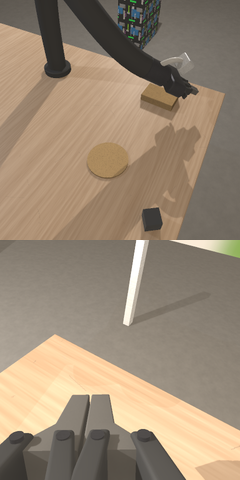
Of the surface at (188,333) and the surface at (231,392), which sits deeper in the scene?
surface at (188,333)
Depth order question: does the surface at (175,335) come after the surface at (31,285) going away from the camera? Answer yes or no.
No.
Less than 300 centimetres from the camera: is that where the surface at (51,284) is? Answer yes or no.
Yes.
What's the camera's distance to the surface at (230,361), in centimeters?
157
